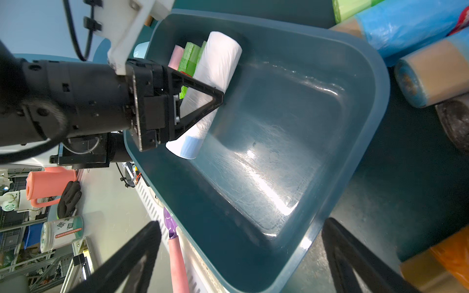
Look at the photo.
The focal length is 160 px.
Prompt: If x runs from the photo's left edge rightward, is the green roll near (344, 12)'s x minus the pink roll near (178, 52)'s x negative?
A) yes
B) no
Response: B)

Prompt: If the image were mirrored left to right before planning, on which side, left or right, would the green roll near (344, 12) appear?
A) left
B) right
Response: A)

